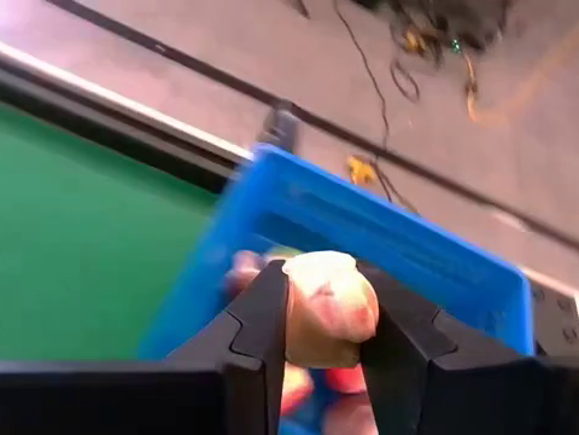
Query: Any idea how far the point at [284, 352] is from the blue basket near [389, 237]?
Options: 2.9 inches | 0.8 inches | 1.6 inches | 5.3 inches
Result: 5.3 inches
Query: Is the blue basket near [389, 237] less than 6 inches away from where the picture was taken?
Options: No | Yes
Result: No
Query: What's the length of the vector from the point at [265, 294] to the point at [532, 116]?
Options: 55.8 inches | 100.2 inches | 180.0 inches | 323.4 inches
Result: 100.2 inches
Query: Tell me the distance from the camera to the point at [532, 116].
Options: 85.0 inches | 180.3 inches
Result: 85.0 inches
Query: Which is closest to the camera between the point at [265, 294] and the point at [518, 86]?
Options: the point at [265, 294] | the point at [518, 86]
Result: the point at [265, 294]
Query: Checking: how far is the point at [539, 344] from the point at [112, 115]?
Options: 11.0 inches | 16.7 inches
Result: 11.0 inches
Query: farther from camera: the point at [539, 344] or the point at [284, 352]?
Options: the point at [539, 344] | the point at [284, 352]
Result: the point at [539, 344]
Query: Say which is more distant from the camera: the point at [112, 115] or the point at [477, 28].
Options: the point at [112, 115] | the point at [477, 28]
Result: the point at [477, 28]
